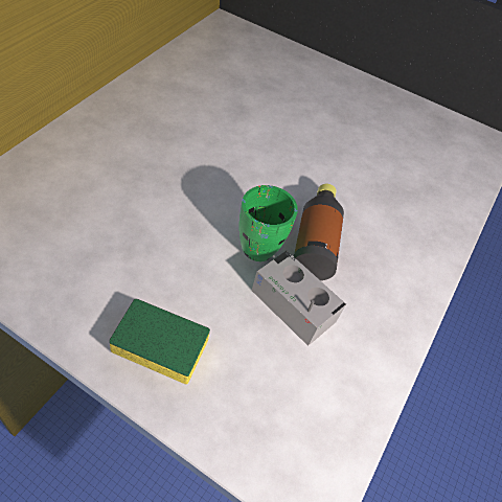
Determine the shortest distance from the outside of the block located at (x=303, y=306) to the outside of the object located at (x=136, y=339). 10.3 centimeters.
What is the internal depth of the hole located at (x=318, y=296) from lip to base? 2.1 centimeters.
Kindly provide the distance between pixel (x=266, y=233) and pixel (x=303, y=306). 11.3 centimeters.
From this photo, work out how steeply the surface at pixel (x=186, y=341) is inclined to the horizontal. 0°.
